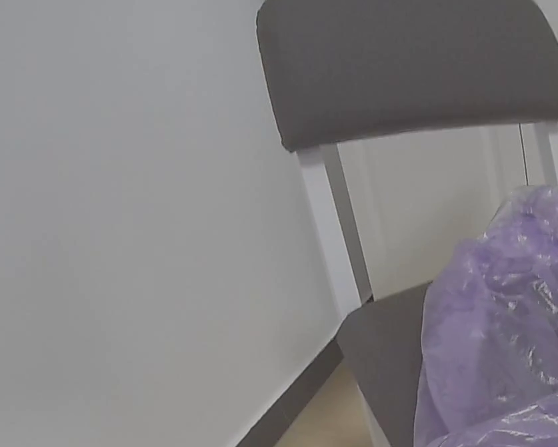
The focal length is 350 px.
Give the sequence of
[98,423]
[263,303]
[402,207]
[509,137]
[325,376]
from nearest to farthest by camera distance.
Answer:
[98,423]
[509,137]
[402,207]
[263,303]
[325,376]

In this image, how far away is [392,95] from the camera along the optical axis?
338 mm

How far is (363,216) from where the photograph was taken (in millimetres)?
805

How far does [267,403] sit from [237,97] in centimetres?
74.4

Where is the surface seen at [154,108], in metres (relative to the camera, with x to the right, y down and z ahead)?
(-0.246, -0.226, 0.683)

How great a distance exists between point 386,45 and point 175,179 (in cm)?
48.6

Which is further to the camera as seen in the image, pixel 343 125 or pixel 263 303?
pixel 263 303

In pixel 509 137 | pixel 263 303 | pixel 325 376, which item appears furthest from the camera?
pixel 325 376

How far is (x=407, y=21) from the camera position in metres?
0.342

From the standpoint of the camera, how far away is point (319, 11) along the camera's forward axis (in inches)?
13.31

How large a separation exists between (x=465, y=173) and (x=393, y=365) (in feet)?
1.852

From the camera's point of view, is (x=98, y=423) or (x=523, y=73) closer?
(x=523, y=73)

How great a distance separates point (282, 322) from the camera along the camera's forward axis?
0.865 metres

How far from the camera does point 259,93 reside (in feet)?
3.067

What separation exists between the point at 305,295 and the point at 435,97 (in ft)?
2.317

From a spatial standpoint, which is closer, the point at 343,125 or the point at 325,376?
the point at 343,125

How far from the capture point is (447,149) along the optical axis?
65.7 centimetres

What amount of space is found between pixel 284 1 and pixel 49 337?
525mm

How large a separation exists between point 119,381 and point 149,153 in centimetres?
40.6

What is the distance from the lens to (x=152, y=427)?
0.548 meters

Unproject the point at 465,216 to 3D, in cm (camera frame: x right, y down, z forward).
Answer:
(38.5, -2.7, 66.0)

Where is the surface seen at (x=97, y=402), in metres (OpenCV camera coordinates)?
(-0.305, 0.264, 0.490)

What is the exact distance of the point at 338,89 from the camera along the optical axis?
33.4 cm
